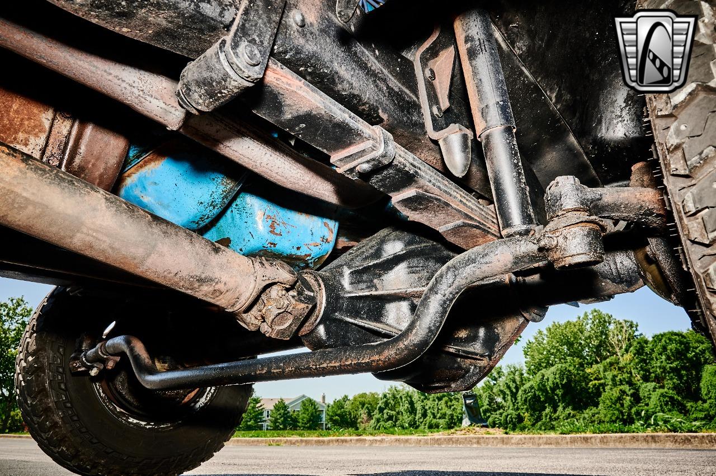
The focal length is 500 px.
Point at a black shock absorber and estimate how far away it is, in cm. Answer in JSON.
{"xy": [495, 122], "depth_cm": 97.3}
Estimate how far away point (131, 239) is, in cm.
86.3
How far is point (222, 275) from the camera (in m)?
0.999
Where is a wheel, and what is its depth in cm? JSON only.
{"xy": [112, 404], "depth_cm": 147.3}
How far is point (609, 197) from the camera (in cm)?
95.3
